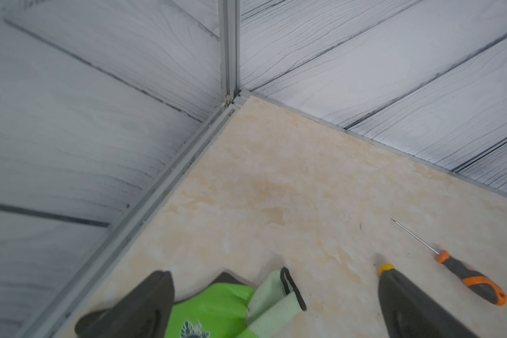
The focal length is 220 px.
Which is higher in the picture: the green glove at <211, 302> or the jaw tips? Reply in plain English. In the picture, the jaw tips appear higher than the green glove at <211, 302>.
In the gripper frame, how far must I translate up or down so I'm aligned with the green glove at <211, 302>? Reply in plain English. Moving 16.8 centimeters down aligns it.
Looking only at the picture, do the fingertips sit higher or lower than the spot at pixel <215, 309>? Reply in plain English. The fingertips are higher in the picture.
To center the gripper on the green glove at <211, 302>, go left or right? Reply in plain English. Left!
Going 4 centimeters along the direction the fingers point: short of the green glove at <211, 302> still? Yes.
